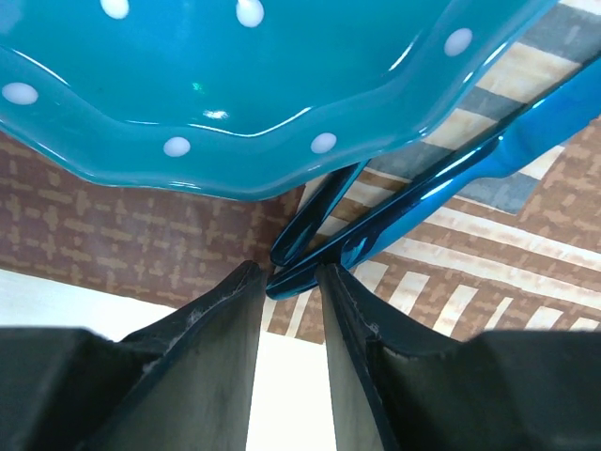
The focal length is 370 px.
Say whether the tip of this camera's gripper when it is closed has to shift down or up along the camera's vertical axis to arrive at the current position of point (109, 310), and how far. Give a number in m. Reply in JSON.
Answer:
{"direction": "down", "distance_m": 0.022}

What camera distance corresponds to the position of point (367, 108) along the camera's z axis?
0.357 ft

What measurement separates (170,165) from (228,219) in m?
0.038

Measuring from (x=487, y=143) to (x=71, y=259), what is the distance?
0.166 metres

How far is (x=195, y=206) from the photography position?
0.464ft

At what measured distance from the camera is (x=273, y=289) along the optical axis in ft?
0.515

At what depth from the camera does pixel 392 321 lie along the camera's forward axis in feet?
0.276

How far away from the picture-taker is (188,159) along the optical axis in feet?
0.373

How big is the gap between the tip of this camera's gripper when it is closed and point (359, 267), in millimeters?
29

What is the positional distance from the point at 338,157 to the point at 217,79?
0.142ft

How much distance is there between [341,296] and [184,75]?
0.079 m

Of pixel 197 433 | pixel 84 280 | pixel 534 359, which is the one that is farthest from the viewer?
pixel 84 280

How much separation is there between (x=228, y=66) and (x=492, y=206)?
10.8cm

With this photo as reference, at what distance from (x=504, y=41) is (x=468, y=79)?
0.036 feet

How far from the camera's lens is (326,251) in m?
0.147

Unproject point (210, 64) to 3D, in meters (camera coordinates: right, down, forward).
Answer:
(-0.026, -0.046, 0.108)

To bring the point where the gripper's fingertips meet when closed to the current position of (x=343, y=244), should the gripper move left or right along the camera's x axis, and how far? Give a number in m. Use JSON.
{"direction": "right", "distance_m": 0.020}

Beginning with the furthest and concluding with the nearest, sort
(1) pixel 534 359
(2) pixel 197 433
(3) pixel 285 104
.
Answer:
(3) pixel 285 104 → (2) pixel 197 433 → (1) pixel 534 359

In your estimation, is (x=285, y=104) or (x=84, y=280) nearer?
(x=285, y=104)

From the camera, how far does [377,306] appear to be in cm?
9.4

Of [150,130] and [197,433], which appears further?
[150,130]

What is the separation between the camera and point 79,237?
0.483ft

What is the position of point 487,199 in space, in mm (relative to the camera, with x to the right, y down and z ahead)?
(72, -9, 140)

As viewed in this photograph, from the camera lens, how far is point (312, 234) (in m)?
0.145

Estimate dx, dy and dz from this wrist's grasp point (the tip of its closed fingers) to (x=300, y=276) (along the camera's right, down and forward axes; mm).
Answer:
(4, 4, 3)

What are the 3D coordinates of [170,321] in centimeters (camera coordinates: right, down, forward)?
(-2.9, 2.2, 8.3)
